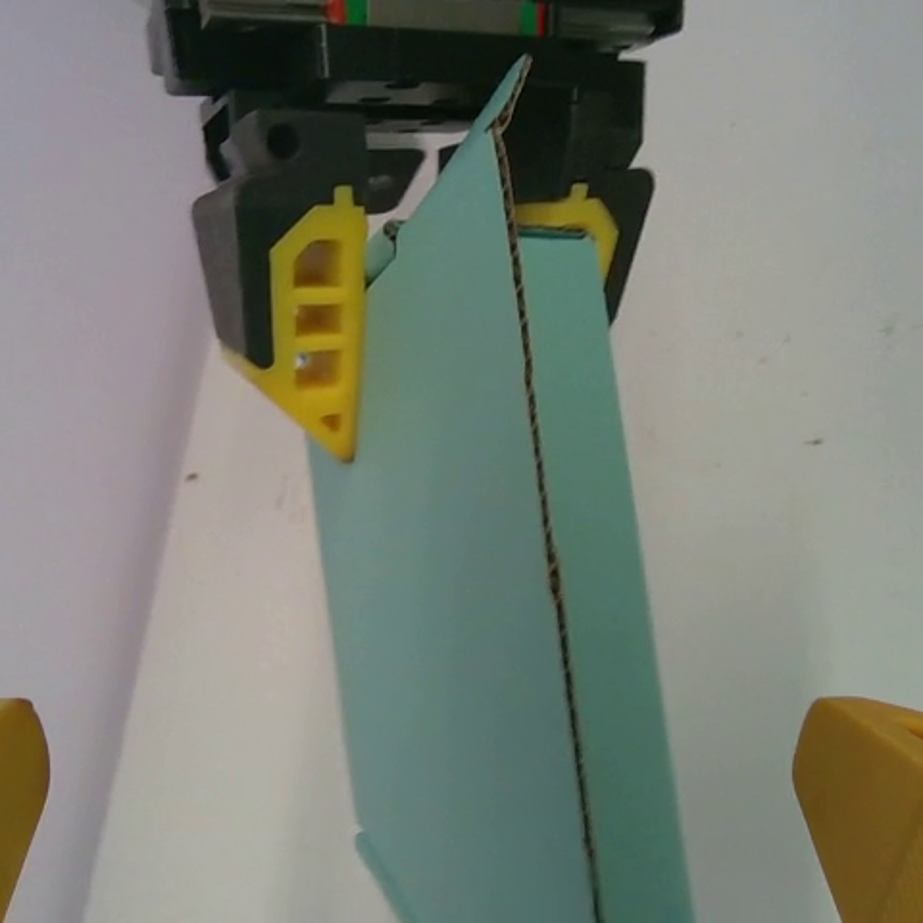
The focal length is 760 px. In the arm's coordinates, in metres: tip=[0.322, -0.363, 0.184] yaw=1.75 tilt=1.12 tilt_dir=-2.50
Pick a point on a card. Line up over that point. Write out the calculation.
Card: at (472, 577)
Where the gripper would land: (859, 799)
Error right in the image ≈ -0.003 m
Error up in the image ≈ 0.025 m
Image right, in the arm's axes = (cos(yaw), sin(yaw)) = (cos(1.75), sin(1.75)) = (-0.178, 0.984)
Image up, in the arm's axes = (-sin(yaw), cos(yaw)) = (-0.984, -0.178)
Move = error right × image right + error up × image up = -0.003 × (-0.178, 0.984) + 0.025 × (-0.984, -0.178) = (-0.024, -0.007) m
New position = tip + move = (0.322, -0.363) + (-0.024, -0.007) = (0.298, -0.370) m
Distance to move = √((-0.024)² + (-0.007)²) = 0.025 m
Lined up before moving (within 0.02 m)? 0.025 ≥ 0.02, so no
